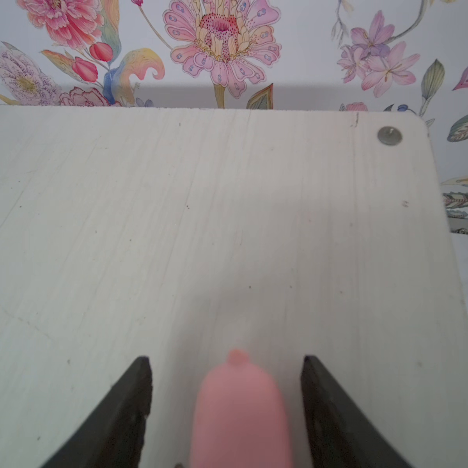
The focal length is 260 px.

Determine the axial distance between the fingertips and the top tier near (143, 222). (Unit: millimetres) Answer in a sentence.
Measured along the approach axis, the fingertips are short of the top tier near (143, 222) by 67mm.

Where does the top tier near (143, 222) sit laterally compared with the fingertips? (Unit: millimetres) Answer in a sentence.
Seen from the wrist camera, the top tier near (143, 222) is offset from the fingertips by 42mm to the left.

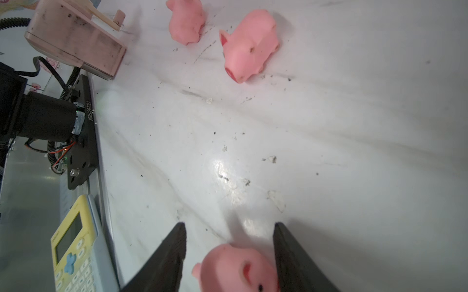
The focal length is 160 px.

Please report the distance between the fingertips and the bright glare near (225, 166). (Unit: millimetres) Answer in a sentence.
The distance separating the bright glare near (225, 166) from the fingertips is 45mm.

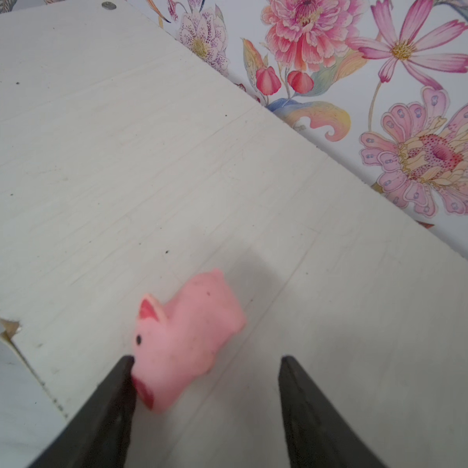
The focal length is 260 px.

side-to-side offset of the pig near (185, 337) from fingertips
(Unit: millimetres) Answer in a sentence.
The horizontal offset in the image from the tool tip to the pig near (185, 337) is 5mm to the left.

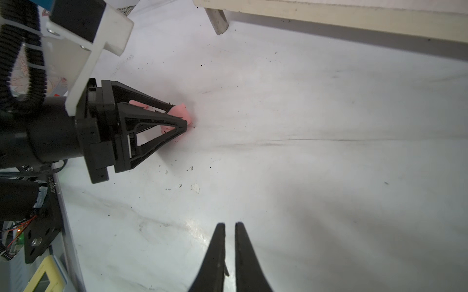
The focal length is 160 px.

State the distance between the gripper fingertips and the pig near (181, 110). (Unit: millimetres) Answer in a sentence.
From the end effector fingertips to the pig near (181, 110) it is 166mm.

